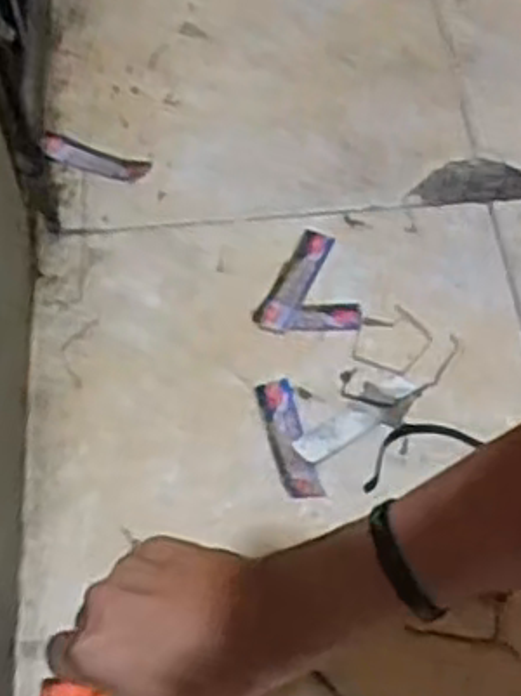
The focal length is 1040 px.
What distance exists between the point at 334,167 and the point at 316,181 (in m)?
0.02

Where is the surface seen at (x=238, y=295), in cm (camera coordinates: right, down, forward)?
(-1.6, -3.7, 76.5)

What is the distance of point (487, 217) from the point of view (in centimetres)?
80.4

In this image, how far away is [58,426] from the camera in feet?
2.31

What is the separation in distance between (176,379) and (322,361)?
10.2 centimetres

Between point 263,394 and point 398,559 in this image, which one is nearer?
point 398,559

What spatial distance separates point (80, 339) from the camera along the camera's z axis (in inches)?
29.42

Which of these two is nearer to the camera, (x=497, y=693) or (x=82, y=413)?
(x=497, y=693)

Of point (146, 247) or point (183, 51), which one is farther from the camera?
point (183, 51)

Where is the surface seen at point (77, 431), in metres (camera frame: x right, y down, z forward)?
(-0.123, 0.056, 0.701)

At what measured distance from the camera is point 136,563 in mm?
510

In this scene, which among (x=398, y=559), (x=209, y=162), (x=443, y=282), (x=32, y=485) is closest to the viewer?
(x=398, y=559)

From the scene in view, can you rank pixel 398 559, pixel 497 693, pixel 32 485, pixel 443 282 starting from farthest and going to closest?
1. pixel 443 282
2. pixel 32 485
3. pixel 497 693
4. pixel 398 559

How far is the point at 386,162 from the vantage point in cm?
85.1

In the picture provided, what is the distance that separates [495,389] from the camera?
27.66 inches

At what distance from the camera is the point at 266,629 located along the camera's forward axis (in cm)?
48.1

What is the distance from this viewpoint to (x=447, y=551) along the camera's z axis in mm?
435

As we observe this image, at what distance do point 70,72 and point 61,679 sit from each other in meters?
0.59

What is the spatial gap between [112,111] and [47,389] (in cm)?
29.3

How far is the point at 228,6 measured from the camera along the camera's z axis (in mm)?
992

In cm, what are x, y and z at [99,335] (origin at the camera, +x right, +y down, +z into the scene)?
(-11.4, -0.8, 75.1)

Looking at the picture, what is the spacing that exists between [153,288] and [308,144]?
0.19 metres

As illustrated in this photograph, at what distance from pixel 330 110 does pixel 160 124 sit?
0.471 feet
